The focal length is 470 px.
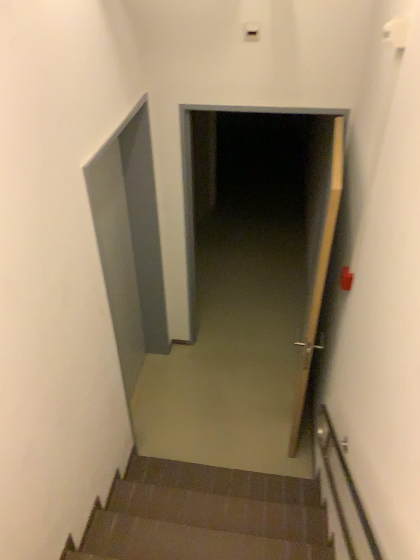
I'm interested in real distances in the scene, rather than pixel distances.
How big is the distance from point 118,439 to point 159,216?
1457mm

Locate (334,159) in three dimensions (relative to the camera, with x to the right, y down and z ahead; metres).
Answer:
(0.61, -0.55, 2.25)

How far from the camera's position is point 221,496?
2.63m

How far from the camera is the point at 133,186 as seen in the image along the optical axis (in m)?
3.04

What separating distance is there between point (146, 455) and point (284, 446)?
3.09 feet

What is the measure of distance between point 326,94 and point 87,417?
2.13 m

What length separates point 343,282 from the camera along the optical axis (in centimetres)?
253

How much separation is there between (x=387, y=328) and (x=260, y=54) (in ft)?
5.74

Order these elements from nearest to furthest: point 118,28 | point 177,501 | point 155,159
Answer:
1. point 118,28
2. point 177,501
3. point 155,159

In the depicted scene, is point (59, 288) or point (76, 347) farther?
point (76, 347)

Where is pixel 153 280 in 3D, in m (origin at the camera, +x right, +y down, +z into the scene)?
(-0.42, 0.04, 3.49)

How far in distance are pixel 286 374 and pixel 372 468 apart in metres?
2.16

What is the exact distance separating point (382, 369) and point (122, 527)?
5.14ft

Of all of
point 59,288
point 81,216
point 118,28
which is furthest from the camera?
point 118,28

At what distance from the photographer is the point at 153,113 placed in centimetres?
284

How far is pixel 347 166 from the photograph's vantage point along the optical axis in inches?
104

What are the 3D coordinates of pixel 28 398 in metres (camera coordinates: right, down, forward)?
(-0.61, 0.42, 1.57)

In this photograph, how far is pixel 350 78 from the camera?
2582 millimetres

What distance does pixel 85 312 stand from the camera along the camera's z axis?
6.70 feet

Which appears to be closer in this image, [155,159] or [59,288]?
[59,288]

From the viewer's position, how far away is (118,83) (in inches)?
88.1

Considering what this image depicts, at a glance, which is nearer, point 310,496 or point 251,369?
point 310,496

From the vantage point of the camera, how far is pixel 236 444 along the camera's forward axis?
3248 mm
